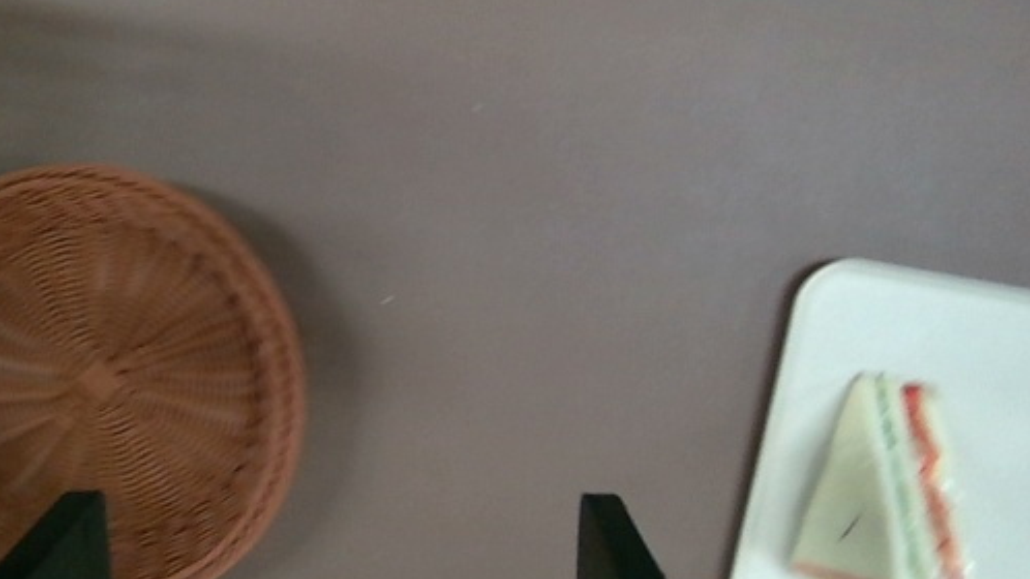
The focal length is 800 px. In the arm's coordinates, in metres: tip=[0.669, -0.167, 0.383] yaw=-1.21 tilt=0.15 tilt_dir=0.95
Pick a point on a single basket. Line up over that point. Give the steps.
Single basket: at (83, 385)
Spot straight below the gripper: (434, 300)
Offset right in the image ≈ -0.240 m
Offset up in the image ≈ -0.058 m
Image right, in the arm's axes = (cos(yaw), sin(yaw)) = (cos(-1.21), sin(-1.21)) = (0.353, -0.936)
Image up, in the arm's axes = (-sin(yaw), cos(yaw)) = (0.936, 0.353)
Move = offset right × image right + offset up × image up = -0.240 × (0.353, -0.936) + (-0.058) × (0.936, 0.353) = (-0.139, 0.204) m
Target = tip + move = (0.669, -0.167) + (-0.139, 0.204) = (0.530, 0.037) m
Distance to move = √((-0.139)² + 0.204²) = 0.247 m
Lined up before the move (within 0.02 m)? 0.247 ≥ 0.02, so no
